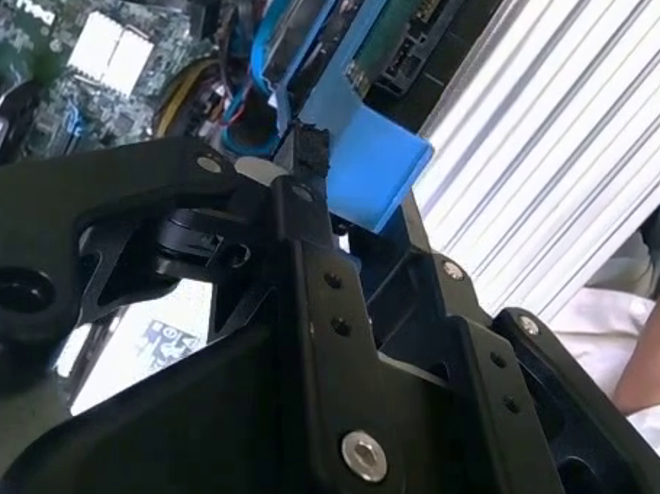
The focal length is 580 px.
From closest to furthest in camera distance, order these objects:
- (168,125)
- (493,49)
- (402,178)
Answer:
(402,178)
(168,125)
(493,49)

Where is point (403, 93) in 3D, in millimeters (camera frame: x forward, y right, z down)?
(141, 19, -39)

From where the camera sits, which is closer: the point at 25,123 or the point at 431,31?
the point at 431,31

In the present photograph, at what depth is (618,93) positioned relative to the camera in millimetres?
451

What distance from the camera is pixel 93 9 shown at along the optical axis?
1.208 ft

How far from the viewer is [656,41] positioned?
0.432 meters

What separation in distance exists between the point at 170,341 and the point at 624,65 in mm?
393

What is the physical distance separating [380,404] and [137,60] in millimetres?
364

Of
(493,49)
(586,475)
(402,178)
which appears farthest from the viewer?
(493,49)

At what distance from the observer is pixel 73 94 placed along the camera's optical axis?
0.395 meters

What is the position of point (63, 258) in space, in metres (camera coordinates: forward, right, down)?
(0.072, -0.034, 0.001)

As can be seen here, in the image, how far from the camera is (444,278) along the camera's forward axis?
0.116 meters

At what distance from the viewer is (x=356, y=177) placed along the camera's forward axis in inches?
5.21

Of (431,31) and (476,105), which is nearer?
(431,31)

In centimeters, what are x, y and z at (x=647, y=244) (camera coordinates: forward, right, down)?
(80.5, 44.7, -0.5)

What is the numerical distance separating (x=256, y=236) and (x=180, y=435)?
46 millimetres

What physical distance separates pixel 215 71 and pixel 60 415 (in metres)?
0.303

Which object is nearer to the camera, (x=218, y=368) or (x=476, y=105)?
(x=218, y=368)

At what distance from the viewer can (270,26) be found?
29.9 centimetres

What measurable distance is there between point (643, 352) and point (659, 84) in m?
0.315

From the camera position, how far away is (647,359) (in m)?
0.621

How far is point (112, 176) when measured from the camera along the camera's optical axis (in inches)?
3.54

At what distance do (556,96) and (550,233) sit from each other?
0.126 metres
